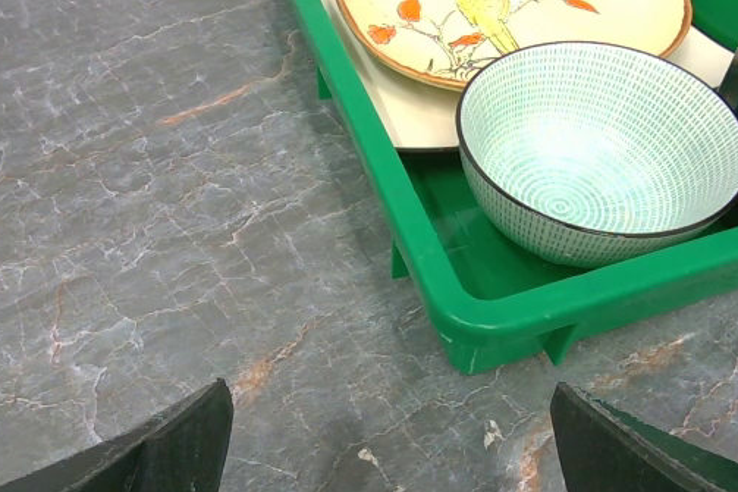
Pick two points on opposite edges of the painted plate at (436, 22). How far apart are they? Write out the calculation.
Real size ≈ 17.9 cm
Opposite edges: (349, 27), (688, 27)
Apparent size = 688 - 349 = 339 px
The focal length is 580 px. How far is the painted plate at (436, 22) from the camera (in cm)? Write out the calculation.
Distance = focal length · real size / apparent size = 580 · 17.9 / 339 = 30.6 cm
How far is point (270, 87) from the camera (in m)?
0.328
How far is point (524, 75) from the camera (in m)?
0.246
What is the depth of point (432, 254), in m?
0.185
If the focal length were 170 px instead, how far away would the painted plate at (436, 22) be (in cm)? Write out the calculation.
Distance = focal length · real size / apparent size = 170 · 17.9 / 339 = 9.0 cm
